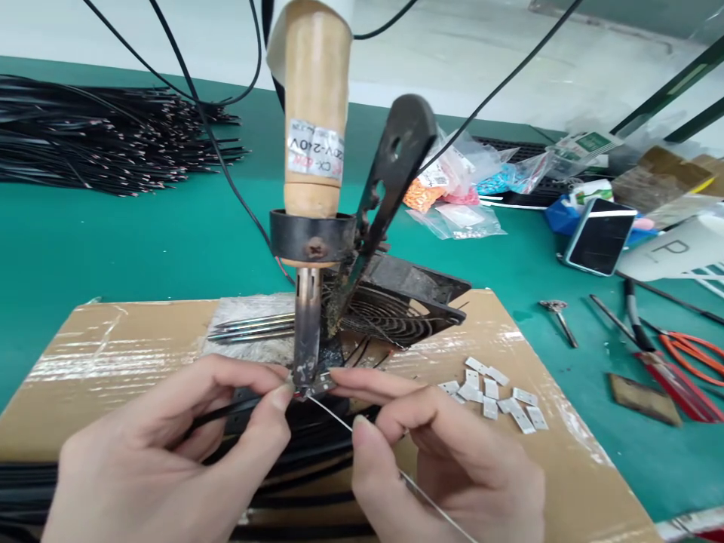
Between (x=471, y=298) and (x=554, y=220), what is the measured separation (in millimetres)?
325

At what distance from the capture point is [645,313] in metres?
0.357

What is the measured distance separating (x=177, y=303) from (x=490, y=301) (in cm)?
36.6

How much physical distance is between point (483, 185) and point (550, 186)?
0.148 metres

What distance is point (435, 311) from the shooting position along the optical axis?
16.7cm

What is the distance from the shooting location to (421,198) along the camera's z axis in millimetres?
423

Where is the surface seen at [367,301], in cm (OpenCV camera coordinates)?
(0.4, 3.0, 18.0)

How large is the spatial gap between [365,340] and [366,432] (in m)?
0.129

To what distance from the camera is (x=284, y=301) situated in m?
0.205

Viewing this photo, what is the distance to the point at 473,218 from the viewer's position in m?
0.439

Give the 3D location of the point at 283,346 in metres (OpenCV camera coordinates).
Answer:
(-0.060, 0.075, 0.176)

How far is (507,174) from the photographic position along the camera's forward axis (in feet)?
1.543

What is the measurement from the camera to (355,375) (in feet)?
0.447

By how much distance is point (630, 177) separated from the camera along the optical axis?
509mm

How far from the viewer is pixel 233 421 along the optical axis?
0.393 ft

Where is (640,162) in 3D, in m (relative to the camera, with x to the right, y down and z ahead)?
(0.538, -0.283, 0.500)
